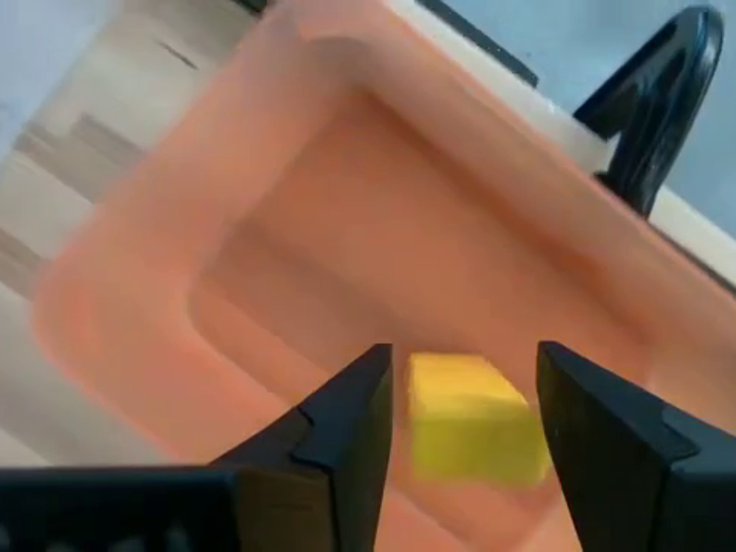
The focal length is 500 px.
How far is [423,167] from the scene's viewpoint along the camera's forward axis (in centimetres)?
20.0

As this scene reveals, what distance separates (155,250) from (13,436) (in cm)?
9.4

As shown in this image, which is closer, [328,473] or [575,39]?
[328,473]

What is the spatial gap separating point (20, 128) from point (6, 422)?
11.4 cm

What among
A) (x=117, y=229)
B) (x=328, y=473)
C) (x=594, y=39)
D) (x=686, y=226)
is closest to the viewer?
(x=328, y=473)

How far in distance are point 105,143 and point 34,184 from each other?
0.031m

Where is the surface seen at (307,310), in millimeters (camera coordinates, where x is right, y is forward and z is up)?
(-23, 203, -14)

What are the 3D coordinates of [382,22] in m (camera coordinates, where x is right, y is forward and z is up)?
(0.004, 0.141, 0.072)

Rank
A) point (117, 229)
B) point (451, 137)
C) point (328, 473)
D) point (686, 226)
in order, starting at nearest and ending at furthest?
1. point (328, 473)
2. point (117, 229)
3. point (451, 137)
4. point (686, 226)

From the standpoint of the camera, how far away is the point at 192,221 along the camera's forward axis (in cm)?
19.2

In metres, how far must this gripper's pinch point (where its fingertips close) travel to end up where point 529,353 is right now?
0.102

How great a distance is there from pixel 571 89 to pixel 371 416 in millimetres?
1145

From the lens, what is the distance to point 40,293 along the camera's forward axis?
13.6 centimetres

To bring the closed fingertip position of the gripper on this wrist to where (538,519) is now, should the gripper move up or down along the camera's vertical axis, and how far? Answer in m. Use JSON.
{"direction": "down", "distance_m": 0.081}

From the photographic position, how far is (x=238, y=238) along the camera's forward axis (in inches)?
8.07

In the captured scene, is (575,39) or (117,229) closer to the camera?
(117,229)

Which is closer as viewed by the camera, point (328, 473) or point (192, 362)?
point (328, 473)

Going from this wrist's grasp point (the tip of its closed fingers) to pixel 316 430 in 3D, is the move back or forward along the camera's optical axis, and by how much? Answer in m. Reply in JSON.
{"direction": "back", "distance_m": 0.038}

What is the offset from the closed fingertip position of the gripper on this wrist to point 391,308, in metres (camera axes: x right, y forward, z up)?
(-0.013, 0.094, 0.005)

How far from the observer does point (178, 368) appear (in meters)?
0.203

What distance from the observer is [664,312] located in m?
0.165

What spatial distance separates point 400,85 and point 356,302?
0.277 ft

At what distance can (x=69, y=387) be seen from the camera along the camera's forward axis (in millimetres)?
205

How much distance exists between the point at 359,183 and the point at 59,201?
0.118 meters

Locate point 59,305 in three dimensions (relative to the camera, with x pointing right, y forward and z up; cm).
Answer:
(-8.2, 14.1, -0.8)

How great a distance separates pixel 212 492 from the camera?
3.7cm

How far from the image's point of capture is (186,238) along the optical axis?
0.650ft
